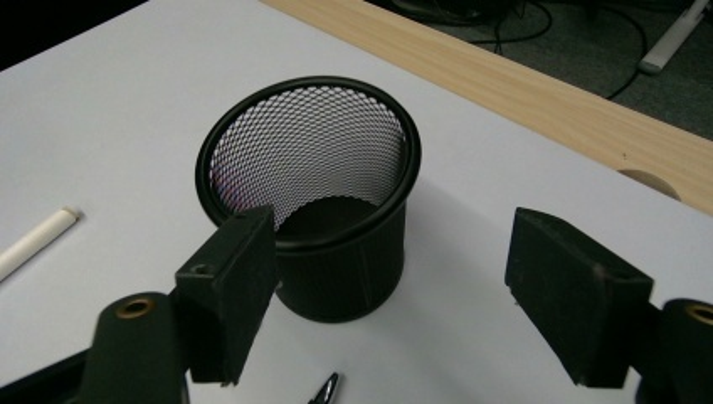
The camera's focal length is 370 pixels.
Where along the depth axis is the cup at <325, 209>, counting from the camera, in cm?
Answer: 24 cm
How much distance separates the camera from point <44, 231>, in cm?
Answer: 24 cm
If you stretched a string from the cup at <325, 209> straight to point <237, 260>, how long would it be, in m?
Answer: 0.17 m
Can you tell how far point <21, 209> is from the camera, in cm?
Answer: 27 cm
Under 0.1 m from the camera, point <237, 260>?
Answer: yes
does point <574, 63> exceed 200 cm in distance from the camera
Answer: no
